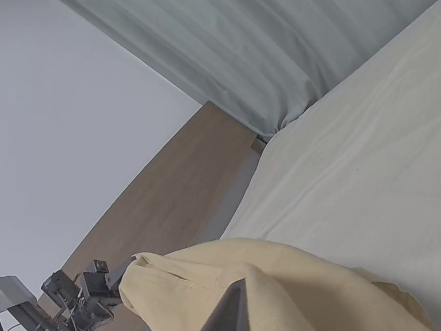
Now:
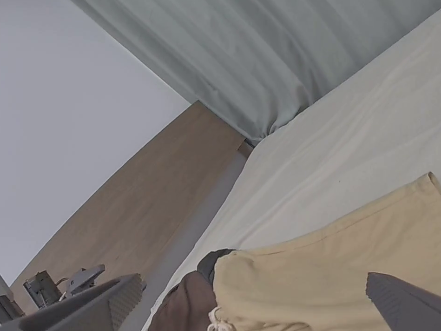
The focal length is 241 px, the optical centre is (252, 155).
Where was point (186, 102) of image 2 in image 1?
[197, 104]
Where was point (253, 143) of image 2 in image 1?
[265, 139]
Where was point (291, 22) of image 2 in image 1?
[295, 20]
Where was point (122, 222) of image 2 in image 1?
[147, 223]
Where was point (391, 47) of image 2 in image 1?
[394, 38]
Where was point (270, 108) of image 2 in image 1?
[280, 104]
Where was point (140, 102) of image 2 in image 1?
[153, 107]
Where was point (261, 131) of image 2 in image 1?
[273, 127]
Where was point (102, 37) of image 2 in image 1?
[109, 45]
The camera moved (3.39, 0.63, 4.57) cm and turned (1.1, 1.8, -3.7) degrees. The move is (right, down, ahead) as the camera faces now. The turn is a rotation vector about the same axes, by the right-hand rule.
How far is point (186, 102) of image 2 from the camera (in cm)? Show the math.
In image 1: (197, 104)
Lens distortion: small
Without the rotation = (197, 104) rotated by (-1.1, -1.8, 3.7) degrees = (192, 105)
Shift in x = 192 - 186 = 6 px, too small to triangulate
Estimated depth ≈ 150.9 cm
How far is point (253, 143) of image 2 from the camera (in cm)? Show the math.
In image 1: (265, 139)
Lens distortion: small
Without the rotation = (265, 139) rotated by (-1.1, -1.8, 3.7) degrees = (258, 144)
Shift in x = 258 - 253 = 5 px, too small to triangulate
Estimated depth ≈ 151.8 cm
